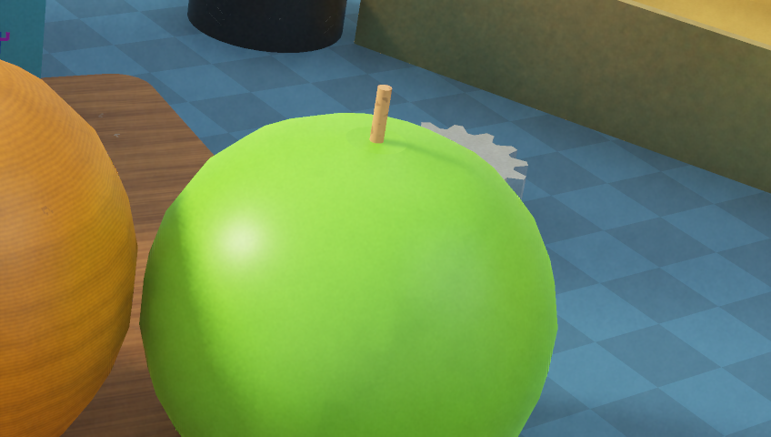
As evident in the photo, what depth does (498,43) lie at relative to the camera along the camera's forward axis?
535 mm

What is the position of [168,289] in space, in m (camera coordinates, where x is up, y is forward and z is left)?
(-0.012, 0.321, 0.038)

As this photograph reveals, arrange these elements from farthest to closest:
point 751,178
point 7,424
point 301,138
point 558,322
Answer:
point 751,178, point 558,322, point 301,138, point 7,424

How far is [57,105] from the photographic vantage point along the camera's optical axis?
1.056 feet

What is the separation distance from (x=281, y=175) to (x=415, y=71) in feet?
0.77

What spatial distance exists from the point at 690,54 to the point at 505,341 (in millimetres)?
209

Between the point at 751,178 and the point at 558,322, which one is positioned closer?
the point at 558,322

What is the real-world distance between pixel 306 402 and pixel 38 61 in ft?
0.48

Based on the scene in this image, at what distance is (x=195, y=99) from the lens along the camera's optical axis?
506 millimetres

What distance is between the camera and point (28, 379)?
30.3 centimetres

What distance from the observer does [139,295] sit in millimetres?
407

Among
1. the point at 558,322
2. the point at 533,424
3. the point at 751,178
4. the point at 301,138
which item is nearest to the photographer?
the point at 301,138

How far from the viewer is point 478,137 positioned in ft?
1.56

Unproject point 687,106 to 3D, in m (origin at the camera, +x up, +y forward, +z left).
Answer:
(0.031, 0.511, -0.083)

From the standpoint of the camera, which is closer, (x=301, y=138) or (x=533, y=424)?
(x=301, y=138)

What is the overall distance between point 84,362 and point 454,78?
25.2cm

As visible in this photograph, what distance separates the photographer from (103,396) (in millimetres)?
370

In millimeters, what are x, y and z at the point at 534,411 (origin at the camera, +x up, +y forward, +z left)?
(-40, 391, -31)

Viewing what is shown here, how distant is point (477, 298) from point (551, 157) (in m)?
0.20

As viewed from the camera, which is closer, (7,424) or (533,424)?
(7,424)

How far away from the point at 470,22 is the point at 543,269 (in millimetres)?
217

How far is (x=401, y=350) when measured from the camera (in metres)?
0.31

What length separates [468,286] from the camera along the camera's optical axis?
31.2 centimetres
